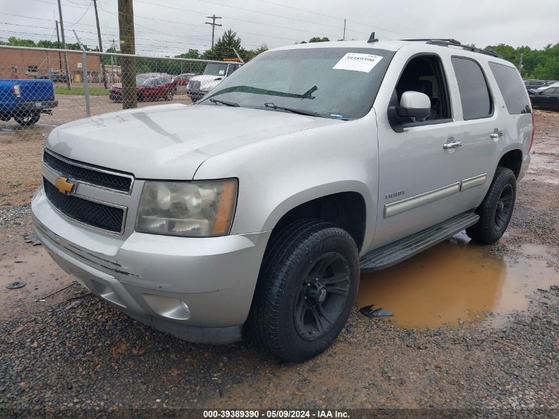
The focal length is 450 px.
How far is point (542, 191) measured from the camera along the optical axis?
23.8 ft

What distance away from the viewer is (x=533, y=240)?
16.4 feet

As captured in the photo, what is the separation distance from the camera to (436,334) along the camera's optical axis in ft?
9.91

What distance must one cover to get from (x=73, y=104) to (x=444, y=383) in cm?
1134

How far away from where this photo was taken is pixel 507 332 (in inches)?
121

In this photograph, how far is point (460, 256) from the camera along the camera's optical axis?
177 inches

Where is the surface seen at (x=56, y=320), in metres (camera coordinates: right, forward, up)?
(-1.48, 2.96, -0.74)

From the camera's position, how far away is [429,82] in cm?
389

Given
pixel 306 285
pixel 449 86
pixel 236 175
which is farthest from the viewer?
pixel 449 86

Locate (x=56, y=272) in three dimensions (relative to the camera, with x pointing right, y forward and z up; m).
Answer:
(-1.83, 3.67, -0.51)

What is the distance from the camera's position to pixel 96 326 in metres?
2.92

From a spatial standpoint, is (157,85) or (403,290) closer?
(403,290)

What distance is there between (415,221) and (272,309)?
1541 mm

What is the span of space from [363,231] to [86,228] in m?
1.63

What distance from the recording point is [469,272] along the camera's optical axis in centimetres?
413

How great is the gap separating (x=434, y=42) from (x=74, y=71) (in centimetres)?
869

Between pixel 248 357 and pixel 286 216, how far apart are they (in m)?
0.90

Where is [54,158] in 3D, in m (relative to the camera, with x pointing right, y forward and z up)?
(-1.31, 2.61, 0.30)

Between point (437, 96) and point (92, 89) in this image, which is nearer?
point (437, 96)

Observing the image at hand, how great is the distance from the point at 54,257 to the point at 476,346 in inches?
104

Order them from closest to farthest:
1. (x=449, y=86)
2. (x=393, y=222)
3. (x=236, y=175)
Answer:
1. (x=236, y=175)
2. (x=393, y=222)
3. (x=449, y=86)

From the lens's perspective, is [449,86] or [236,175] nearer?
[236,175]

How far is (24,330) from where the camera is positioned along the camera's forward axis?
2.85 metres
